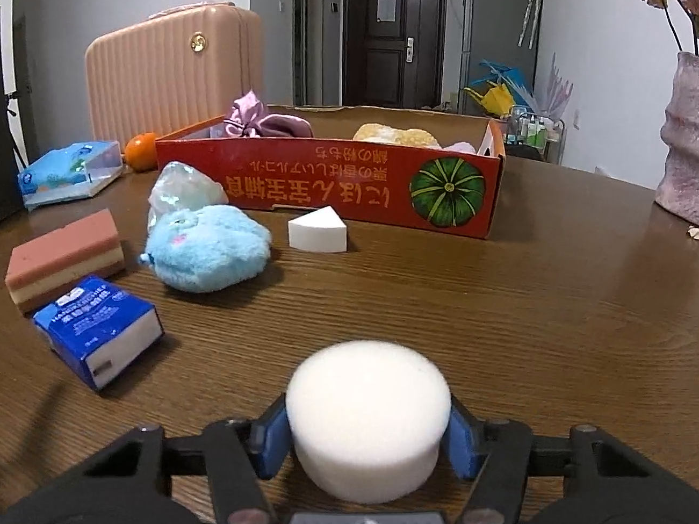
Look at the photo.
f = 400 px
If this image were projected onto a thin screen and watched from behind the screen, would the white round sponge appear to the left or right of the blue plush toy?
left
To focus on the blue plush toy instead of the pink satin scrunchie, should a photographer set the lens farther or nearer?
nearer
If a visual-servo error is the pink vase's pixel position minus the white round sponge's, does the x part of that error point right or left?
right
If I tell someone standing where the camera is to look left of the pink vase to find the pink satin scrunchie, is that correct advice?
yes
In a depth visualization where nearer surfaces are drawn brighter, which would appear darker, the blue plush toy or the pink vase?
the pink vase
A caption banner slides in from one edge of the photo. From which edge, bottom or top, must it come to cover the pink satin scrunchie before the white round sponge?
top
